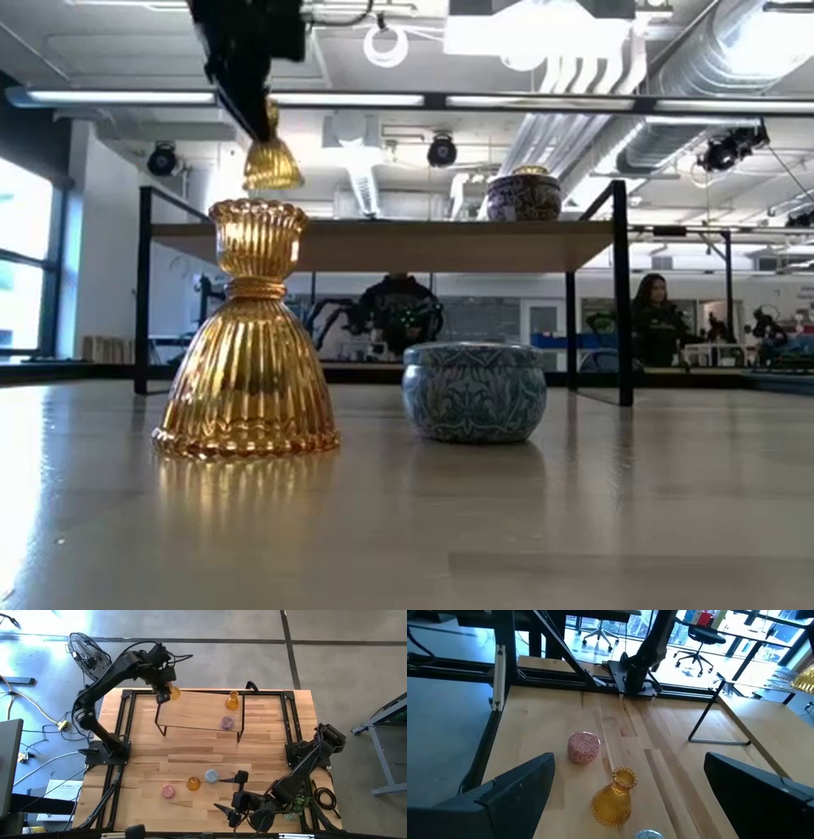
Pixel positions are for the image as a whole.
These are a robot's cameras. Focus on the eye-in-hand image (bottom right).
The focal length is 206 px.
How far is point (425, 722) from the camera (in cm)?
135.9
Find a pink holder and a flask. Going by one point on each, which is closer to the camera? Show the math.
Pink holder: pixel (583, 747), depth ≈ 39.8 cm
Flask: pixel (615, 797), depth ≈ 32.4 cm
Compare the depths: 32.4 < 39.8
Answer: flask
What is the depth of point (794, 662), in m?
4.212
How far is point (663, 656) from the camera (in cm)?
57.8
